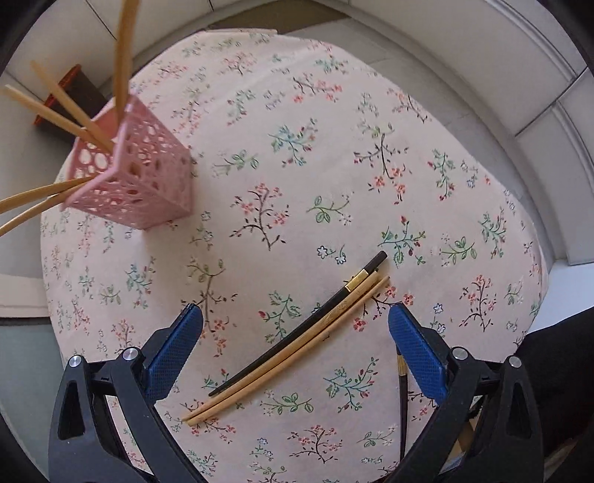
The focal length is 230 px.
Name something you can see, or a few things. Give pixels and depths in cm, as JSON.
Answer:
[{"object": "floral tablecloth", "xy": [297, 149], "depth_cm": 19.5}, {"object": "pink perforated holder", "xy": [137, 175], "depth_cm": 11.6}]

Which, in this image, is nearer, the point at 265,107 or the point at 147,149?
the point at 147,149

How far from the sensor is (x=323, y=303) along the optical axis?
0.569 ft

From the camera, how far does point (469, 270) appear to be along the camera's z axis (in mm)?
166

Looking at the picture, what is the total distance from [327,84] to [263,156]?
115mm

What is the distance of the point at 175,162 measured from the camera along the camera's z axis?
170 mm

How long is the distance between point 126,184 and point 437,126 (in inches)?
11.21

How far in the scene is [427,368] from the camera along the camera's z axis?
6.8 cm

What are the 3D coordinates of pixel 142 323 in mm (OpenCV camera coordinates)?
(-155, 81, 180)

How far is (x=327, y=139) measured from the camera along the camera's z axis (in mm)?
194

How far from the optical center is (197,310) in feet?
0.345

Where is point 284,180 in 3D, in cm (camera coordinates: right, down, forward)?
(-1.1, -5.3, 19.1)

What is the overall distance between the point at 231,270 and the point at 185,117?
0.613ft

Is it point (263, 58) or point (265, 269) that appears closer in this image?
point (265, 269)

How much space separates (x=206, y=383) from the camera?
0.552 ft

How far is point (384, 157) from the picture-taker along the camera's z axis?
0.616 ft

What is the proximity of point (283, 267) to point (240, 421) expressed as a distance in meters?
0.154
